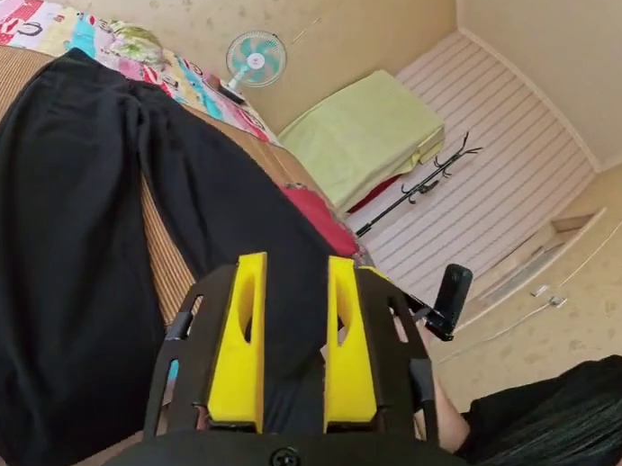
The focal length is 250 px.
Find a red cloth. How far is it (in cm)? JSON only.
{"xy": [307, 201], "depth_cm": 85.4}
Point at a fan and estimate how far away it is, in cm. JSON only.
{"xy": [256, 58], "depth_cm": 122.1}
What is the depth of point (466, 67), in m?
1.940
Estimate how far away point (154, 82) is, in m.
0.746
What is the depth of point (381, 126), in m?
2.078
